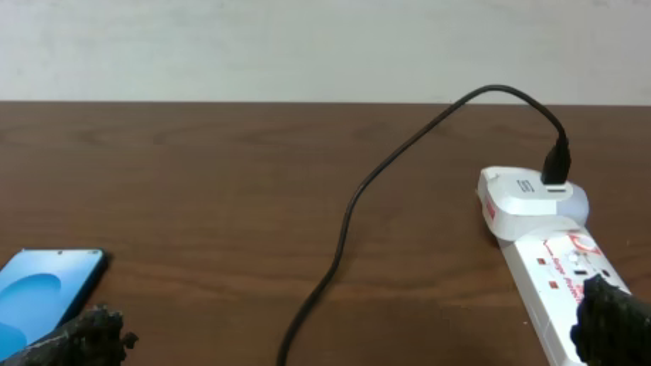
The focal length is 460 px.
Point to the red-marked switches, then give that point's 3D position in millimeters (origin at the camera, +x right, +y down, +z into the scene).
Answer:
(568, 251), at (170, 48, 321)

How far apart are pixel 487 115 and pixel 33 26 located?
59.7cm

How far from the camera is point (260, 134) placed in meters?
0.55

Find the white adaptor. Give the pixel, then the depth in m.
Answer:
[521,195], 0.332 m

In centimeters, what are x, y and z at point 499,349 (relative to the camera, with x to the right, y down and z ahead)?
(11.0, 10.5, 29.0)

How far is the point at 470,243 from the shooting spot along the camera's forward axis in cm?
37.6

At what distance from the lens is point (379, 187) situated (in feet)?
1.47

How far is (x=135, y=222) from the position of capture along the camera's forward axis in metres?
0.41

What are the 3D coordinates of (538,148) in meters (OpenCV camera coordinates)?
(0.239, -0.039, 0.512)

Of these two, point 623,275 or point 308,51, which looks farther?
point 308,51

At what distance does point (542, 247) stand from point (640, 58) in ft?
1.30

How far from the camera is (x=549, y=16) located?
54.5 centimetres

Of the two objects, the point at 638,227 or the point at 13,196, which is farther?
the point at 13,196

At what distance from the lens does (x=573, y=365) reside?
0.853 ft

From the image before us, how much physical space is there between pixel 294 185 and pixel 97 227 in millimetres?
180

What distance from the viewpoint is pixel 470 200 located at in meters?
0.43

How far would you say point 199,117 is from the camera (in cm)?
59.6

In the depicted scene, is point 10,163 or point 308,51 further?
point 308,51

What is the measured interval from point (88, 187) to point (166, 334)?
22.0cm
